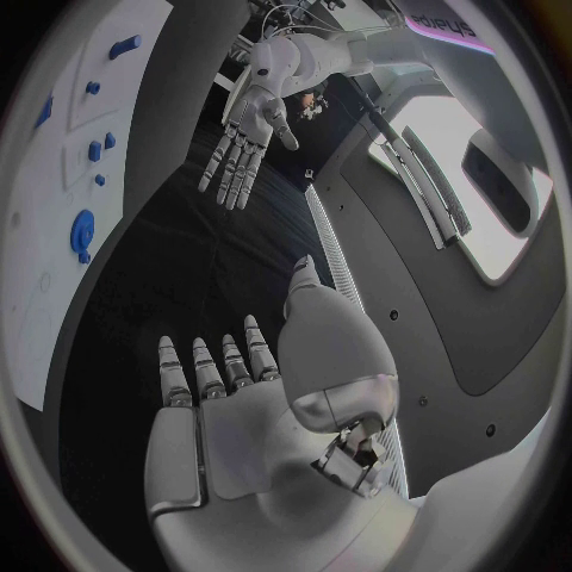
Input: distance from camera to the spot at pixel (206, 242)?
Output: 0.93 metres
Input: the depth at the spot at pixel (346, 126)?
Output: 2.12 metres
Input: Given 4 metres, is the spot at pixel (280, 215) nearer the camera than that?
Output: yes
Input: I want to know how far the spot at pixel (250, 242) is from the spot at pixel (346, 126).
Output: 2.51 metres
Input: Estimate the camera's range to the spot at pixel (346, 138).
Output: 2.25 metres
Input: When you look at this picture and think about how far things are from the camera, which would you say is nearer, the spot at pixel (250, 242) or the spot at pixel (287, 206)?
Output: the spot at pixel (250, 242)
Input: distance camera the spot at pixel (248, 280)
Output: 1.03 metres
